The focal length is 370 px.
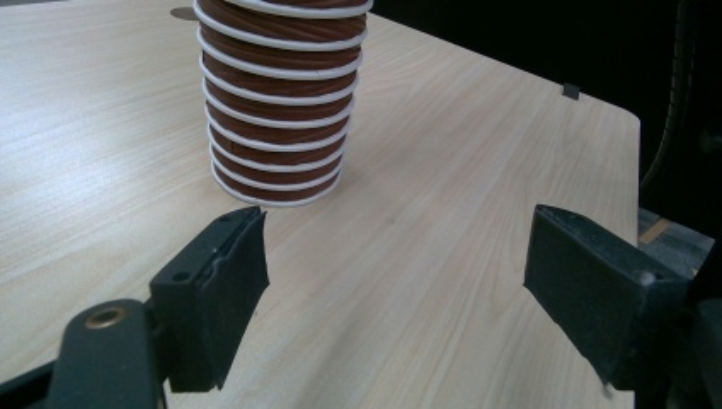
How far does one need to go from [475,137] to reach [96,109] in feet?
1.021

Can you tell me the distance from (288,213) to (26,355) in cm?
13.1

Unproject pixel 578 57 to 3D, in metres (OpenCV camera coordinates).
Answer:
(0.423, -0.283, 0.706)

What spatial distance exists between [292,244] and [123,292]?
83 millimetres

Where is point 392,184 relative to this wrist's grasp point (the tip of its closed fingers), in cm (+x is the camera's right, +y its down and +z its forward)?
(1.3, -2.0, 15.2)

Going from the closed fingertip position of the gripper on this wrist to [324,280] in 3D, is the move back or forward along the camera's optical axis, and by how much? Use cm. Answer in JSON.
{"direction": "forward", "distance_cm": 8.1}

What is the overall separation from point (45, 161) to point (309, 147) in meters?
0.163

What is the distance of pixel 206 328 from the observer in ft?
0.220

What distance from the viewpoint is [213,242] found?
0.077 metres

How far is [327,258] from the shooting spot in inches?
8.07

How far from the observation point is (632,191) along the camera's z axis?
0.328 meters

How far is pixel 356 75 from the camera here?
8.22 inches

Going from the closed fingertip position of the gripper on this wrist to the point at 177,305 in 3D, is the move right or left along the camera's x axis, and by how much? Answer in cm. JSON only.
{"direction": "left", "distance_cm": 4.3}

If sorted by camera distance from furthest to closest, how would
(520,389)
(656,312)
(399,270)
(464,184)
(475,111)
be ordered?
(475,111), (464,184), (399,270), (520,389), (656,312)

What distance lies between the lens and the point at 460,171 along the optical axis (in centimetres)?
29.5

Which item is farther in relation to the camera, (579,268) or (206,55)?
(206,55)

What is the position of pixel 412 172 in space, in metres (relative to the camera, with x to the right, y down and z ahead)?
(0.041, -0.023, 0.281)

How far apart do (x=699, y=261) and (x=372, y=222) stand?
1736 millimetres

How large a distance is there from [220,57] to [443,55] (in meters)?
0.403

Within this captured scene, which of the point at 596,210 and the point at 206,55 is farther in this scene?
the point at 596,210

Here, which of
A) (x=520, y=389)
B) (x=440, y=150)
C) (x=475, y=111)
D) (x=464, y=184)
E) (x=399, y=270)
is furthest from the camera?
(x=475, y=111)

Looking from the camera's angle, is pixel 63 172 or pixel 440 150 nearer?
pixel 63 172

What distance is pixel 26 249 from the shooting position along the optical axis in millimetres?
176

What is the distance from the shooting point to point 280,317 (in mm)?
174

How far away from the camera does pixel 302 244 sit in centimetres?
20.9

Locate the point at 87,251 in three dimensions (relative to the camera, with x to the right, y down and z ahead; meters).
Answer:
(-0.134, 0.024, 0.181)

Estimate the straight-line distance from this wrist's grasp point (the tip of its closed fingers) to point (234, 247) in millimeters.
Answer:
51
